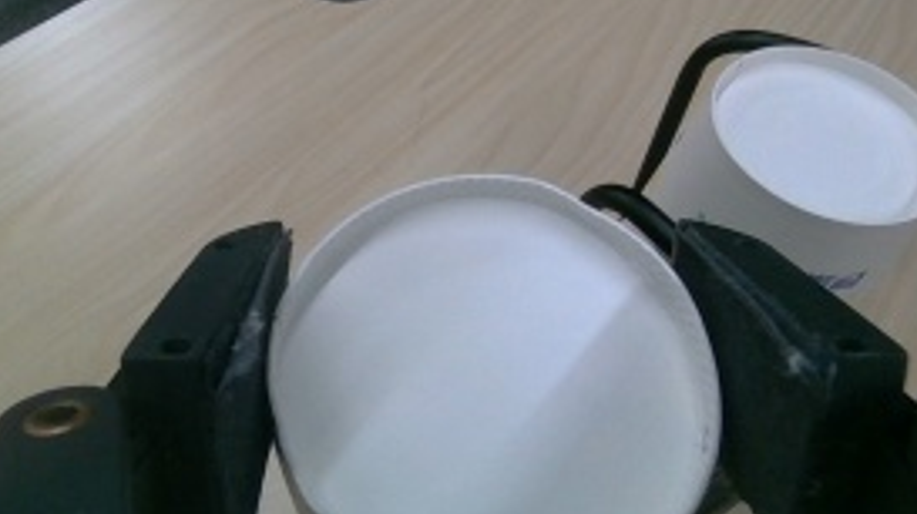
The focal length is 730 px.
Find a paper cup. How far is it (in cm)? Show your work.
Location: (495, 408)
Endpoints: (273, 404), (717, 404)
Size in the image = 717 − 273 = 444 px
Physical size ≈ 4.9 cm
Depth = focal length × physical size / size in the image = 730 × 4.9 / 444 = 8.1 cm
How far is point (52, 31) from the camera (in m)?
0.376
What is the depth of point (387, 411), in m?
0.081
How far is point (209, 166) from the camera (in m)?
0.330
